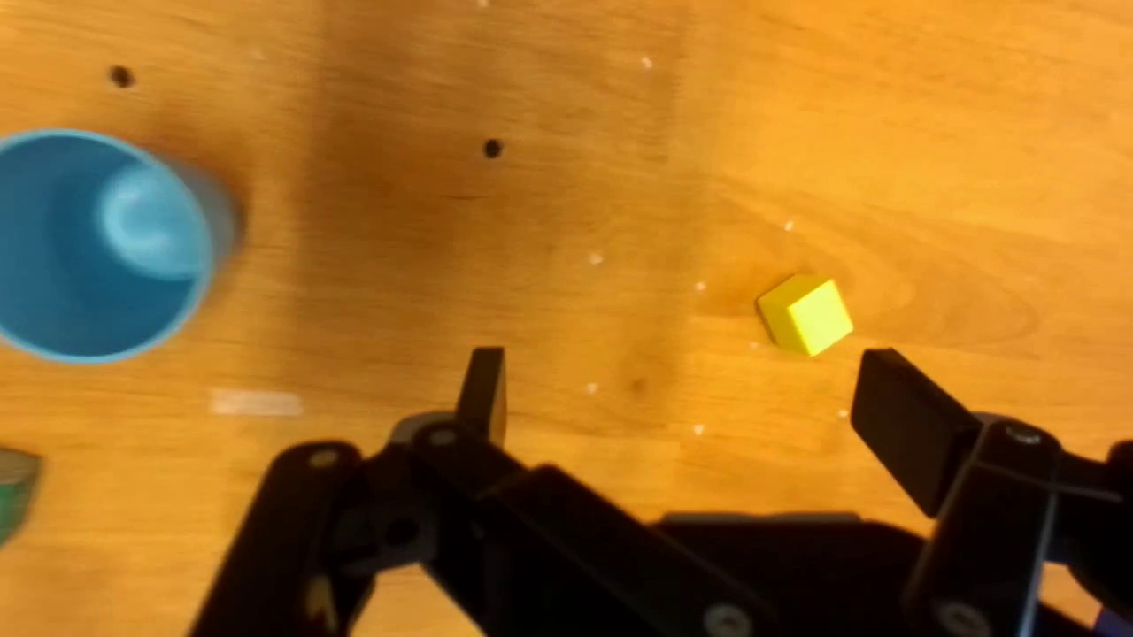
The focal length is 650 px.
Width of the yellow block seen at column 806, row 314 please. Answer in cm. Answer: 4.2 cm.
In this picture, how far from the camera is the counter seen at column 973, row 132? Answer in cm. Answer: 35.6 cm.
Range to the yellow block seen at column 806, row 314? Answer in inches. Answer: 13.2 in.
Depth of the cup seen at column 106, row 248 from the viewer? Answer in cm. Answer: 27.0 cm.
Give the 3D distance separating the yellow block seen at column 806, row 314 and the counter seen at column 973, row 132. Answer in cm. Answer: 14.2 cm.
